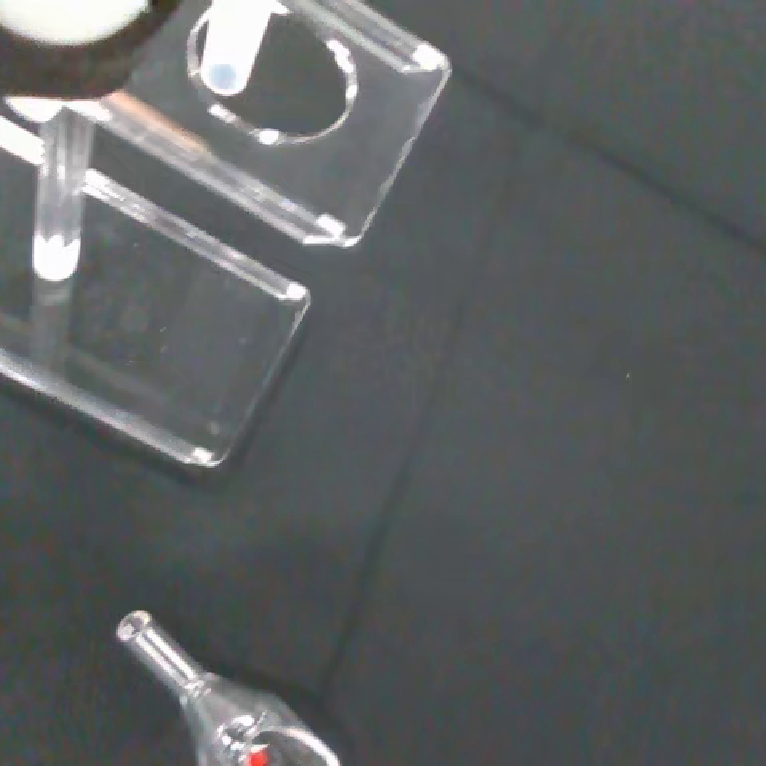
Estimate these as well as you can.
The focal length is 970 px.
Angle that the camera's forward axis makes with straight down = 29 deg
